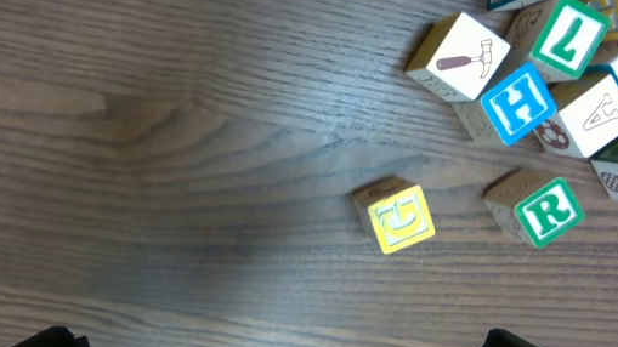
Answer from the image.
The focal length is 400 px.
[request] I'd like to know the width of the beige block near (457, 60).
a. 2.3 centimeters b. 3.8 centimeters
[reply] b
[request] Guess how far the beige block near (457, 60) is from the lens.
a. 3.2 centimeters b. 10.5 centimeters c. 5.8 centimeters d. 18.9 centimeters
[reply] d
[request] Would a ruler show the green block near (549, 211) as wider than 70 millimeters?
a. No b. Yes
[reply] a
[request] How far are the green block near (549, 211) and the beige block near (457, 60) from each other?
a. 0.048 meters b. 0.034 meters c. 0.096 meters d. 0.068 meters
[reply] c
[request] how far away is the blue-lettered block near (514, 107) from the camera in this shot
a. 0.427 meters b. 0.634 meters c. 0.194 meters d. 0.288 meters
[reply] c
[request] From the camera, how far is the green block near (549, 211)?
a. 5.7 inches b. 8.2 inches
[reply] b
